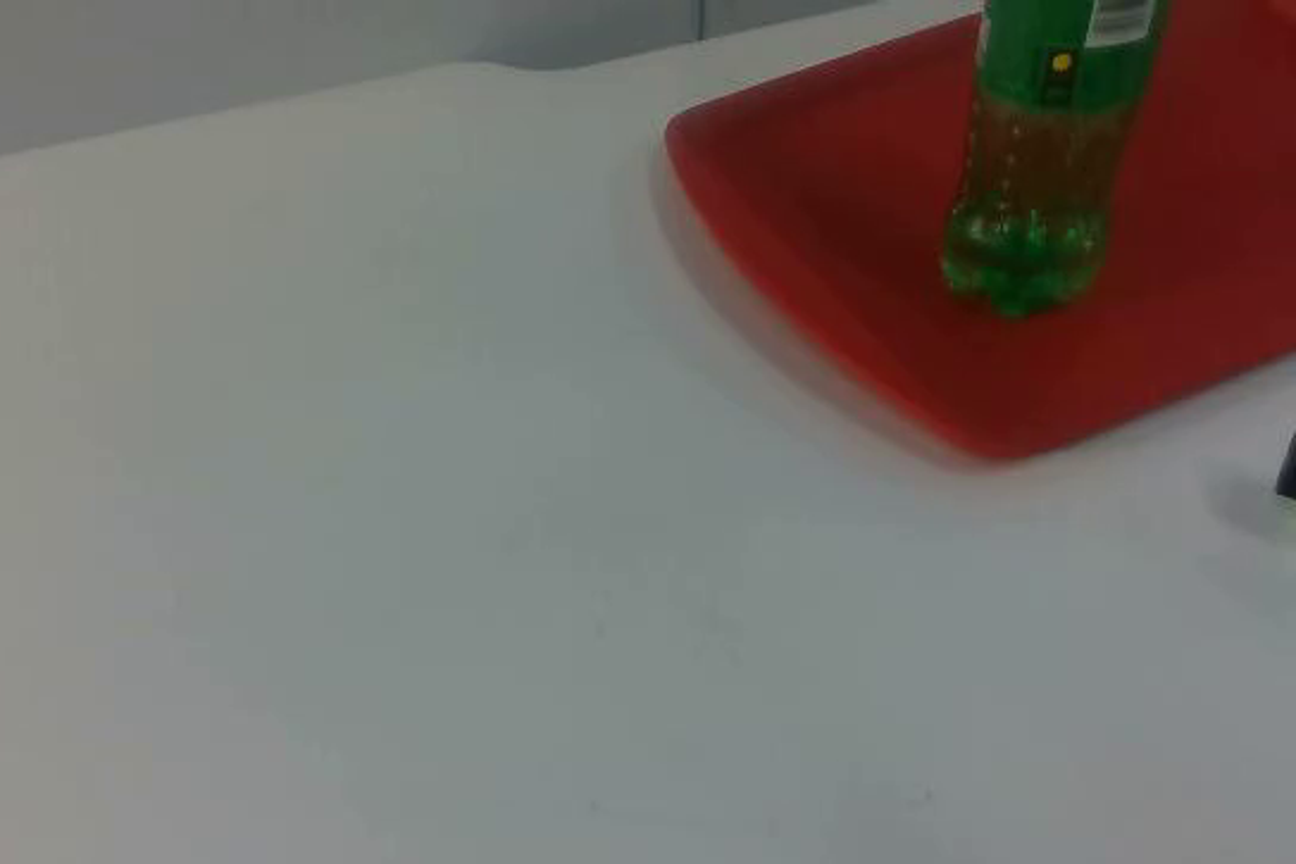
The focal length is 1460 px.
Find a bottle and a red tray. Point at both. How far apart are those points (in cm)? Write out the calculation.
Bottle: pixel (1066, 65), depth ≈ 49.5 cm
Red tray: pixel (815, 172), depth ≈ 65.4 cm
Difference in the image plane ≈ 5.5 cm
Depth difference = 65.4 − 49.5 = 15.9 cm
Total distance = √(difference in the image plane² + depth difference²) = √(5.5² + 15.9²) = 16.8 cm
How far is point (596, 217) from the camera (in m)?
0.653
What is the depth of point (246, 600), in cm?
51.7
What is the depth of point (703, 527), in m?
0.528
